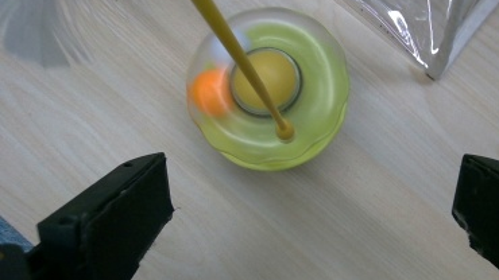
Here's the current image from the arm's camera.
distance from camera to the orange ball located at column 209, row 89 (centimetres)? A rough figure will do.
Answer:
15 cm.
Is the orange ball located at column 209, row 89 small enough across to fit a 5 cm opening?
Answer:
Yep.
